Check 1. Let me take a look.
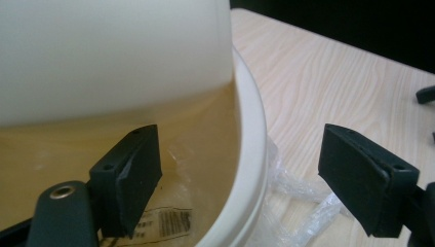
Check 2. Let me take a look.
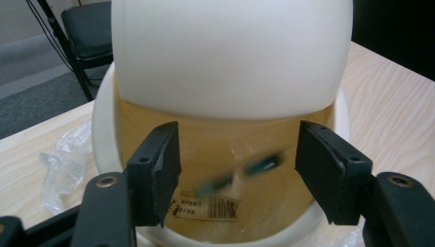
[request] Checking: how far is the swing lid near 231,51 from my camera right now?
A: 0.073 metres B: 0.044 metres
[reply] A
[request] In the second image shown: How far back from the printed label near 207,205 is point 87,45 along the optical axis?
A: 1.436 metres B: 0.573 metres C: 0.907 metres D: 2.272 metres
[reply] B
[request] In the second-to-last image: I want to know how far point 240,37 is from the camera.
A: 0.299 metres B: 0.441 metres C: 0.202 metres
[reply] B
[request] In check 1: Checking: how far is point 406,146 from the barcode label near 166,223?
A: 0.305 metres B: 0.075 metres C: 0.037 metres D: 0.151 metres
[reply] A
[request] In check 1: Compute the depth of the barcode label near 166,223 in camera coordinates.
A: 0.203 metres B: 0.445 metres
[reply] A
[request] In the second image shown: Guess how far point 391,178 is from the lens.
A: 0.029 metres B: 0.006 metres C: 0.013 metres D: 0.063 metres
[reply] D
